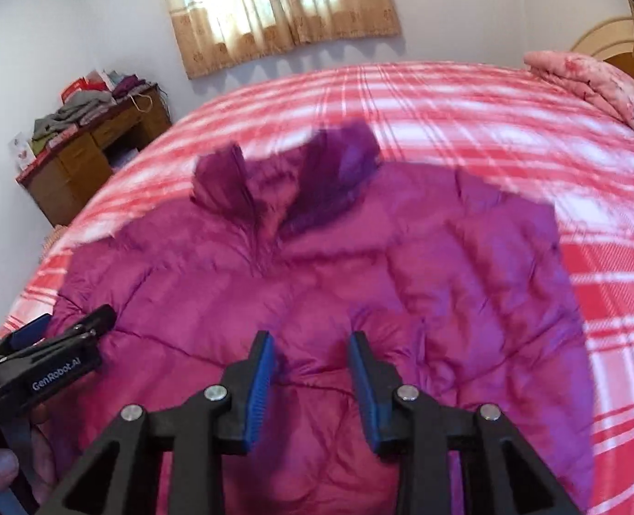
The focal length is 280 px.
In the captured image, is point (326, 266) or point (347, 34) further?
point (347, 34)

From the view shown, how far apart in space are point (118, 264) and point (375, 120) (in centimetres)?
39.5

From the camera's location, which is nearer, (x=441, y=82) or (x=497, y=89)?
(x=497, y=89)

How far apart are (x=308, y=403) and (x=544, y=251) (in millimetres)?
158

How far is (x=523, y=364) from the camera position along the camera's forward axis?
0.101 meters

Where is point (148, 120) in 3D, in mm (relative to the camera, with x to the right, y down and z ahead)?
(-1234, -1036, 1640)

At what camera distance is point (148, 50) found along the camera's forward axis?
4.775ft

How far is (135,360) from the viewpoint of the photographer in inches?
5.15

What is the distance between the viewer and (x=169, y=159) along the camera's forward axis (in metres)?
0.500

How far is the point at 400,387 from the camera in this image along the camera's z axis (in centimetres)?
7.7

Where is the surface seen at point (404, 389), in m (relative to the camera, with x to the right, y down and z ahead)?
(0.027, 0.039, 0.076)

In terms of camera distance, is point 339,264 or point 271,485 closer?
point 271,485

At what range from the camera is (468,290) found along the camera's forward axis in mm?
131

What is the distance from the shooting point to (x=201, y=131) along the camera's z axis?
0.599 m

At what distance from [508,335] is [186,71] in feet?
7.537

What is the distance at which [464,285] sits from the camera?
13.3cm

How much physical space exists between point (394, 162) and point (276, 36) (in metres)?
1.826

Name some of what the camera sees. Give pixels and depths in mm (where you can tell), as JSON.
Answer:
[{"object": "bed", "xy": [520, 107], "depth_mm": 391}, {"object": "wooden headboard", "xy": [613, 37]}]
